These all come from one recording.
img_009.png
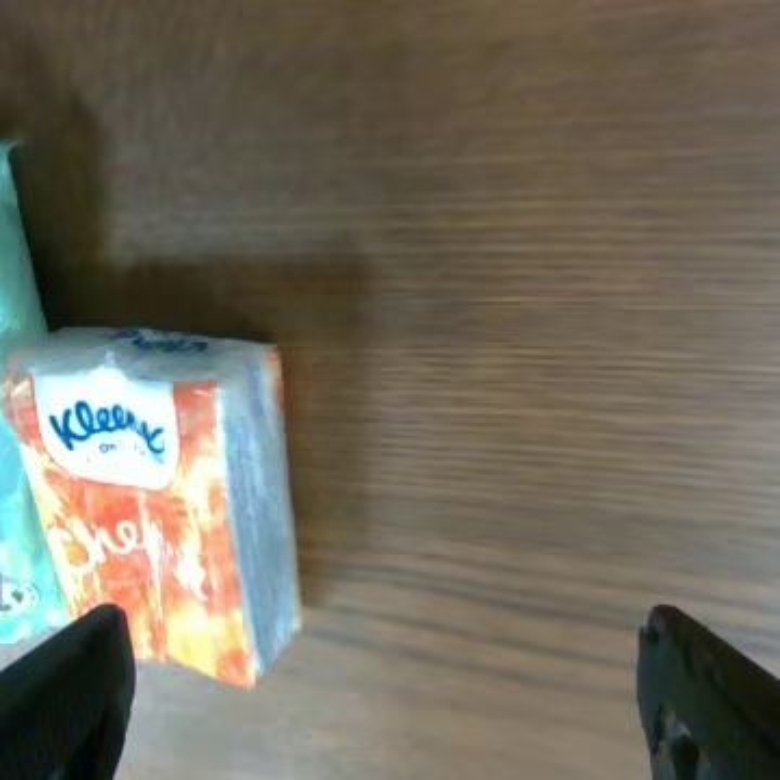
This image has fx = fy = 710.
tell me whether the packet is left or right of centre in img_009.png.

left

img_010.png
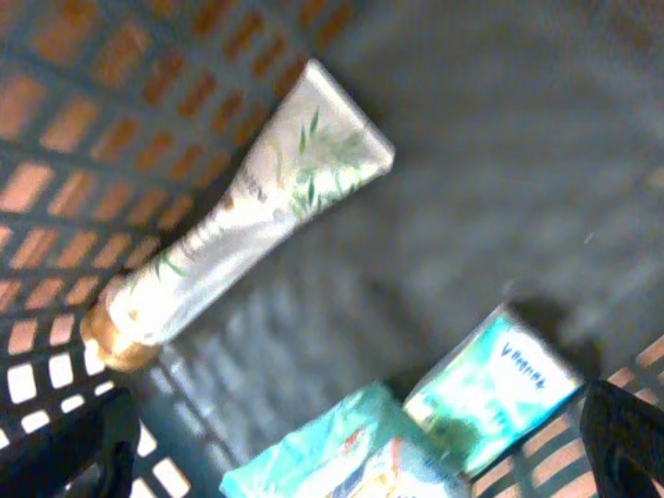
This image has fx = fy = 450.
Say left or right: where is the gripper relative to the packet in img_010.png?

left

